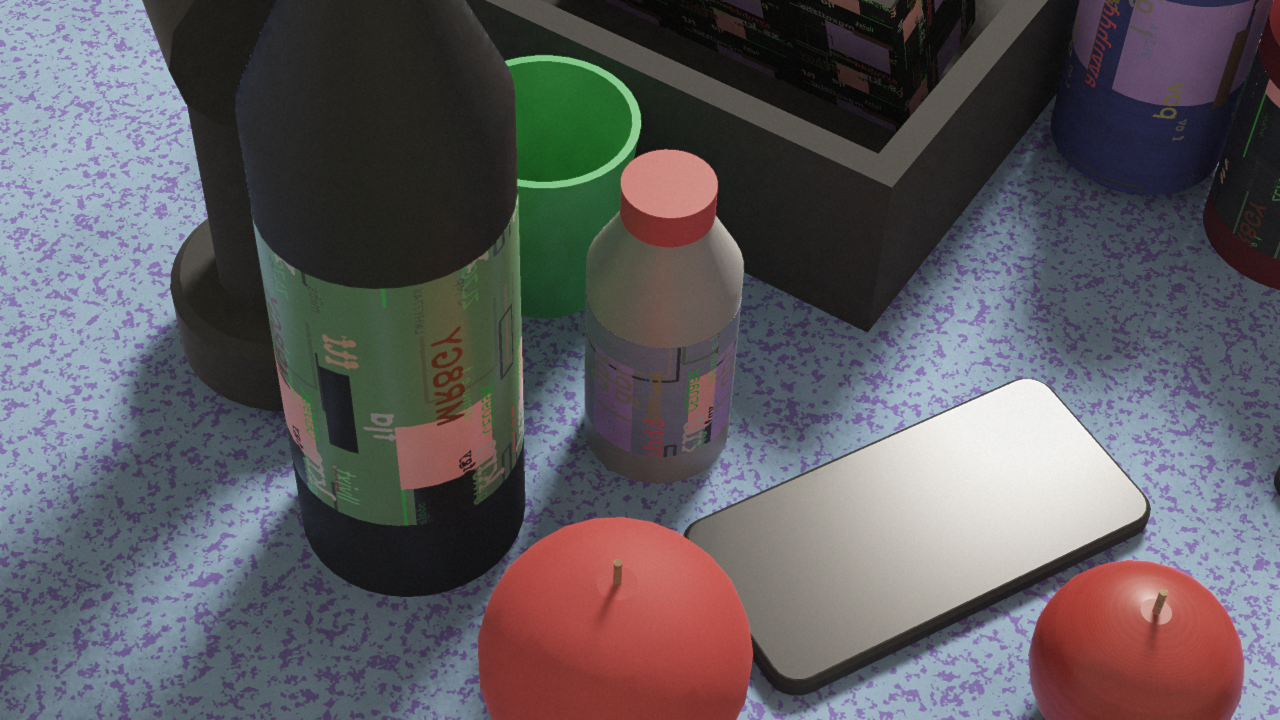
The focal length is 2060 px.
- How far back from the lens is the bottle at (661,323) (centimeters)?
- Approximately 64.8 cm.
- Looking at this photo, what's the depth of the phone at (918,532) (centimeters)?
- Its depth is about 69.0 cm.
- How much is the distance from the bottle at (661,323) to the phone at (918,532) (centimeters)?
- Estimated: 11.9 cm.
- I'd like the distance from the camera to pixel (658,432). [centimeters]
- Close to 69.0 cm.
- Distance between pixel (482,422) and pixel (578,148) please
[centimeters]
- Roughly 16.5 cm in a straight line.
